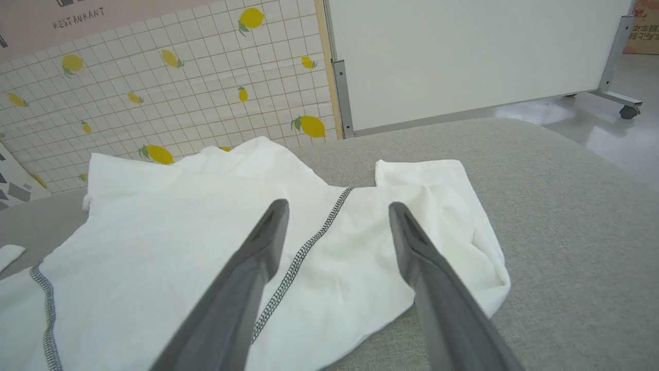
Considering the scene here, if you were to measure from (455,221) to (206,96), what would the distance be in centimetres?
88.1

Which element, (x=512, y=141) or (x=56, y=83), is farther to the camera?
(x=56, y=83)

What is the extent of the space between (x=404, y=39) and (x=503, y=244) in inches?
36.62

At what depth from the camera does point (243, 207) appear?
273 millimetres

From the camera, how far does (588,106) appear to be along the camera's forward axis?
109.3cm

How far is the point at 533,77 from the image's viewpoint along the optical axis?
1025 millimetres

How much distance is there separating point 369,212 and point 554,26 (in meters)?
1.245

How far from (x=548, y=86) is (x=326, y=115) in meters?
0.975

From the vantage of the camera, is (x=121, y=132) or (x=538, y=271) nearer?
(x=538, y=271)

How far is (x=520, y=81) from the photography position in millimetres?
1032

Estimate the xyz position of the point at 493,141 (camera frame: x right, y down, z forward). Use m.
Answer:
(0.232, -0.061, 0.353)

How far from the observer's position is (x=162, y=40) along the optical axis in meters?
0.742

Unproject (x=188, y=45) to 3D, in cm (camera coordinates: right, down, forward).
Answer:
(-43.0, -42.6, 75.4)

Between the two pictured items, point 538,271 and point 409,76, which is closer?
point 538,271

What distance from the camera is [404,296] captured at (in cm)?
16.5

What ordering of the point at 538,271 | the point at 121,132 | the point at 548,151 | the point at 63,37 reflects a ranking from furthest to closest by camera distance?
1. the point at 121,132
2. the point at 63,37
3. the point at 548,151
4. the point at 538,271

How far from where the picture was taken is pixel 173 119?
2.903 ft

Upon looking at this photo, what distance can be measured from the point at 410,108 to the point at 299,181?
36.23 inches

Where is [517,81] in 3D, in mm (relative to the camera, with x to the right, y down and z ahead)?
(787, -431, 1031)

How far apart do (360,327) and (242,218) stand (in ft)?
0.525

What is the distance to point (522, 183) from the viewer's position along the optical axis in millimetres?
275

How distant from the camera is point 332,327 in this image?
159mm

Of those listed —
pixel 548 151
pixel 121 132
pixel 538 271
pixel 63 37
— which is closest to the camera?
pixel 538 271
